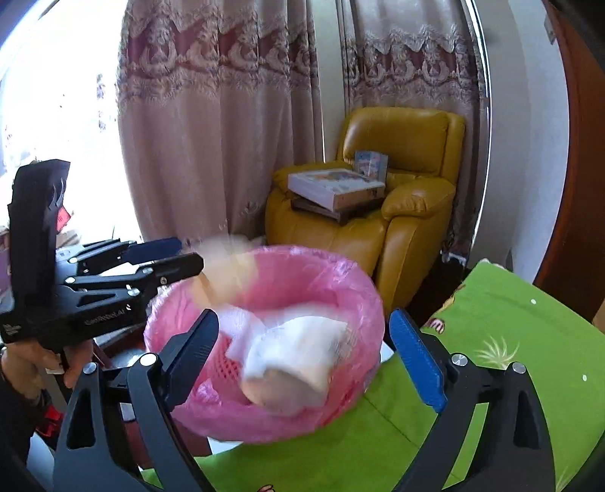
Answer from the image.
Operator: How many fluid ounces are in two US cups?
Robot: 16 fluid ounces
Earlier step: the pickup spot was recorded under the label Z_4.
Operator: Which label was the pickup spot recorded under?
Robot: Z_4
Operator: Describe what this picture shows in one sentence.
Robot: Black grippers are being used around a bin with a pink plastic liner, in a room with a yellow armchair, patterned curtains and a green cloth.
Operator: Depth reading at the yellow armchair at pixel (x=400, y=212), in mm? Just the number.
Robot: 804
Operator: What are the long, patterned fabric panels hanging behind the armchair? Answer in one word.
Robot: Curtains
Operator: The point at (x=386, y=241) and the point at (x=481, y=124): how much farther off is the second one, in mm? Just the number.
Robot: 141
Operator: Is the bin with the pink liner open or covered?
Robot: The bin is open at the top.
